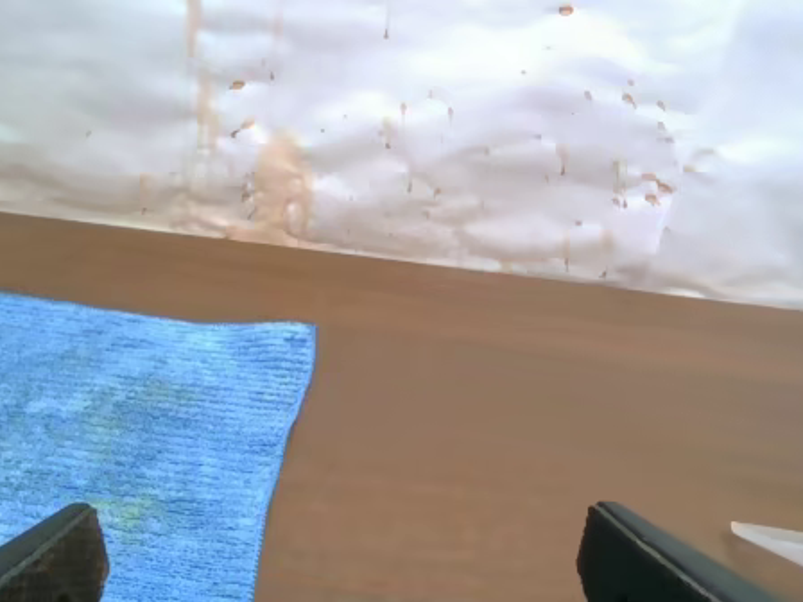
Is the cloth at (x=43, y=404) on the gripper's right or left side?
Left

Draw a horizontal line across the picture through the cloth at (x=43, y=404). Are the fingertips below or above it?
Below

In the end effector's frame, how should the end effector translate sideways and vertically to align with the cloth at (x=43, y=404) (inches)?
8 inches left; 5 inches down

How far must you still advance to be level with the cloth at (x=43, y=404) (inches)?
9 inches

